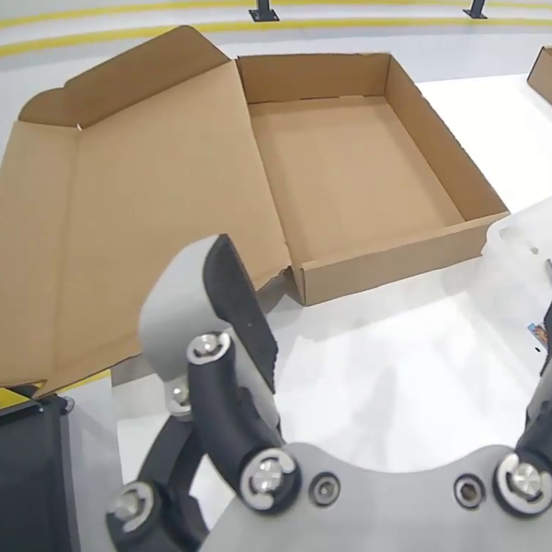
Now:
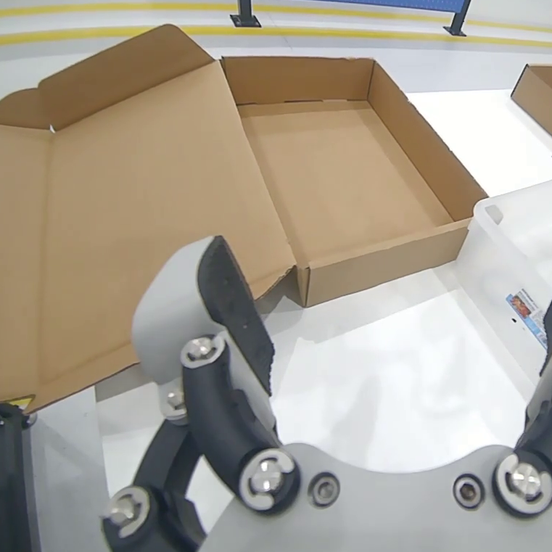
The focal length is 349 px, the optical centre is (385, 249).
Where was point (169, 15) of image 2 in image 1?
[189, 14]
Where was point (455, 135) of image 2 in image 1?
[468, 126]
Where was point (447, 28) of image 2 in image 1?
[467, 11]
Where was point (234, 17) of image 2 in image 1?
[253, 12]
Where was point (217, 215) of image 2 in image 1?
[226, 213]
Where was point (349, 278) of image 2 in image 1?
[354, 278]
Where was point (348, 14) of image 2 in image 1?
[365, 2]
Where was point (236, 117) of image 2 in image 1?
[245, 117]
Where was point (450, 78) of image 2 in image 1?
[470, 63]
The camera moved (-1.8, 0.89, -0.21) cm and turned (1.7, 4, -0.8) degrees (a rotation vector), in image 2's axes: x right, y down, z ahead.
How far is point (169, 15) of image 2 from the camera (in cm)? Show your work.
Same point in image 1: (189, 14)
Lens distortion: too large to triangulate
Depth by eye ≈ 165.3 cm
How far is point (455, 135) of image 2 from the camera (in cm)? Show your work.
Same point in image 1: (468, 126)
Lens distortion: small
Without the rotation = (468, 126) rotated by (-1.7, -4, 0.8) degrees = (444, 140)
Disparity in x = 444 - 455 = -11 px
Pixels from centre = 444 - 385 = 59 px
Depth = (focal length · move right - pixels from centre · move ahead) / disparity = (349 · (-1.8) - 59 · (-0.21)) / (-11) = (-628.2 - (-12.39)) / (-11) = -615.81 / (-11) = 56.0 cm
